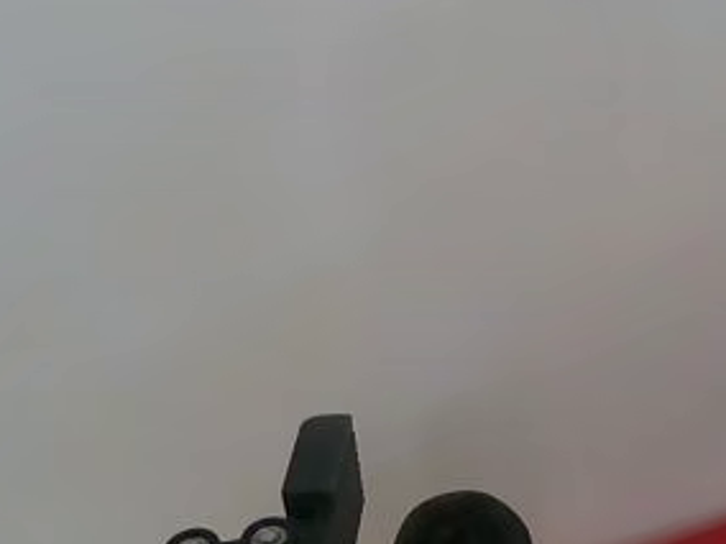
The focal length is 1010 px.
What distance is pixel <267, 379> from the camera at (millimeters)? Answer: 345 mm
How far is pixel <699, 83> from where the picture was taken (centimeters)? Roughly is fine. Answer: 31 cm
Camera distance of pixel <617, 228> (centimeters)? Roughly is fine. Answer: 33 cm
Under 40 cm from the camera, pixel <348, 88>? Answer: yes
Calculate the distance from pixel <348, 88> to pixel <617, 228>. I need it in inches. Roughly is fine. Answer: 4 in
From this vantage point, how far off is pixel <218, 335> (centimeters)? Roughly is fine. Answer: 33 cm
